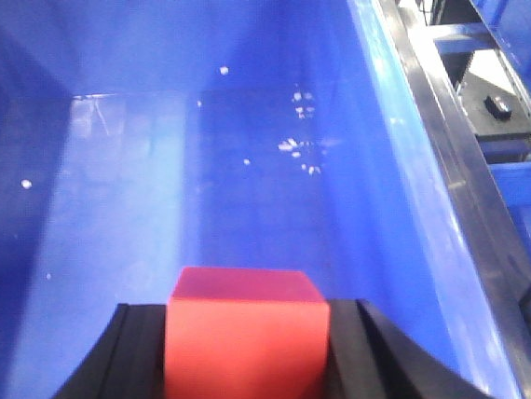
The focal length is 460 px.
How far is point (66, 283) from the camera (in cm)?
37.5
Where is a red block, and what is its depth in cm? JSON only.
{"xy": [246, 339], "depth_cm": 9.1}
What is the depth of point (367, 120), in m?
0.265
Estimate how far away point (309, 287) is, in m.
0.106
